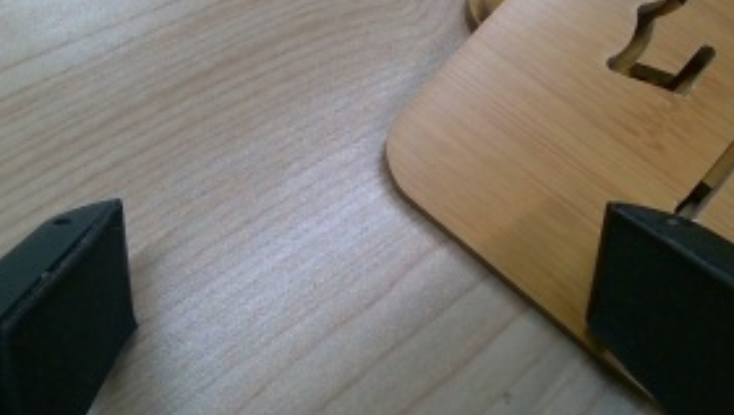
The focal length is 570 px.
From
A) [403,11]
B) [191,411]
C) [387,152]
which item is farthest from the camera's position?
[403,11]

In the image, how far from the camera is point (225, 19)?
12.7 cm

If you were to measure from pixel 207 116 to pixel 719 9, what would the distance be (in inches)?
4.22

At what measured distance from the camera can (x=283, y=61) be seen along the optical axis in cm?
12.4

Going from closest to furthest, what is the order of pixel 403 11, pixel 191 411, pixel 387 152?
1. pixel 191 411
2. pixel 387 152
3. pixel 403 11

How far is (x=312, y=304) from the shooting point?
0.10 meters

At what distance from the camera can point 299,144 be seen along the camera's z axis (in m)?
0.12

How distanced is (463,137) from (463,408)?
0.05 m

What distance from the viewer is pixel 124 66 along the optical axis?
0.387 ft

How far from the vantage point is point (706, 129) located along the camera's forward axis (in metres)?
0.12

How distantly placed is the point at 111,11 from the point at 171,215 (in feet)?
0.17

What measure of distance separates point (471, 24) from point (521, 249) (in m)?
0.06

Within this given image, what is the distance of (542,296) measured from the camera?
108 millimetres

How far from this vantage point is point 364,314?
0.10 m

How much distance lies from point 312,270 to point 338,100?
3.8cm

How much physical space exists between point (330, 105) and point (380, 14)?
2.9cm

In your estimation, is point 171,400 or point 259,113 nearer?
point 171,400

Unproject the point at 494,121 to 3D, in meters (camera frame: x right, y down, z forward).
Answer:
(0.025, -0.017, 0.115)

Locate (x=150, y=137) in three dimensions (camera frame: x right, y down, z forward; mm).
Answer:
(-44, -14, 112)

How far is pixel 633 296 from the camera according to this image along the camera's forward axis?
0.280ft

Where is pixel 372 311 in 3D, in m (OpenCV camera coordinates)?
(0.001, 0.019, 0.105)

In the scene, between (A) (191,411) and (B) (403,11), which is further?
(B) (403,11)

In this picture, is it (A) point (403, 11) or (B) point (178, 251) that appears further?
(A) point (403, 11)
